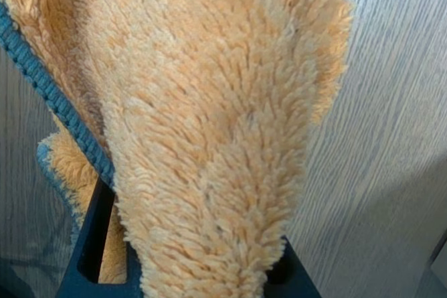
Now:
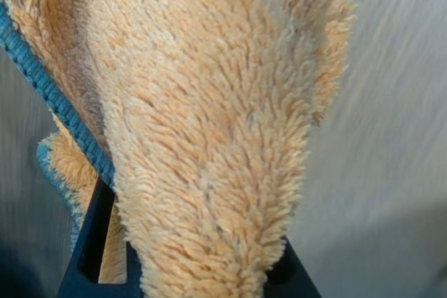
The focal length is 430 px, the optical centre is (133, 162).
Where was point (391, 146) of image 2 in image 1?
[365, 118]
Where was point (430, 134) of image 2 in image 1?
[397, 103]
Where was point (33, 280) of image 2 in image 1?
out of view
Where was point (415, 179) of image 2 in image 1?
[392, 152]
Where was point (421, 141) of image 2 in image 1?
[390, 111]
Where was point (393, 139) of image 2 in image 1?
[365, 110]
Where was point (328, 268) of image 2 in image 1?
[325, 261]
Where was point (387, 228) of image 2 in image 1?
[375, 208]
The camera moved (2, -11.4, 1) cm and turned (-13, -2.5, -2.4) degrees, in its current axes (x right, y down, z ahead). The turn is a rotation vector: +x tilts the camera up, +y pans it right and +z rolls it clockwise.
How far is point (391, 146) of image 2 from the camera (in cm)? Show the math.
Same point in image 1: (365, 118)
Lens distortion: small
Without the rotation = (365, 118) rotated by (13, 2.5, 2.4) degrees = (406, 24)
Shift in y = 24 - 146 = -122 px
Pixels from centre = 24 - 162 = -138 px
Depth = (focal length * move down - pixels from centre * move ahead) / shift = (430 * (-11.4) - (-138) * 1) / (-122) = (-4902 - (-138)) / (-122) = -4764 / (-122) = 39.0 cm
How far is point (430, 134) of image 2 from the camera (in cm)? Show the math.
Same point in image 1: (397, 103)
Lens distortion: too large to triangulate
Estimated depth: about 37.6 cm
